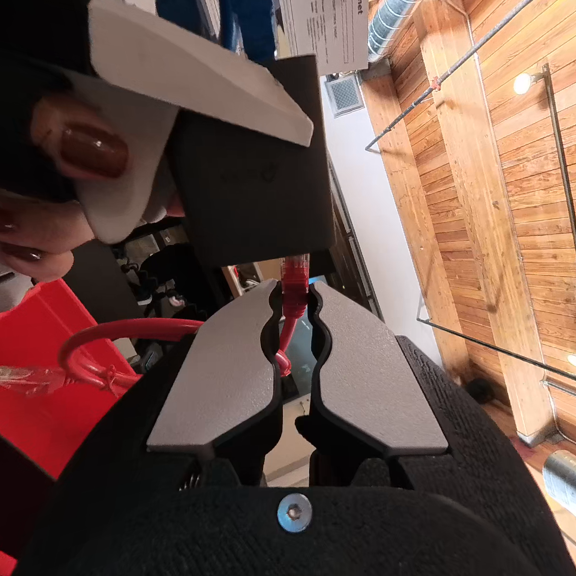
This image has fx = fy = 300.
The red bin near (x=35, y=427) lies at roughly 329 mm from the camera.
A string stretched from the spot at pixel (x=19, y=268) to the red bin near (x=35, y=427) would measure 322 mm.
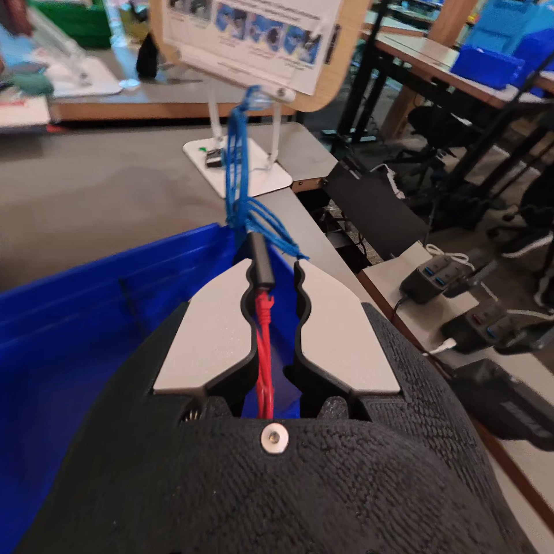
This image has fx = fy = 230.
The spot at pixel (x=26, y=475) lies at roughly 200 mm from the camera.
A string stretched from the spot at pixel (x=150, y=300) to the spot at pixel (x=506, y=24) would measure 2131 mm.
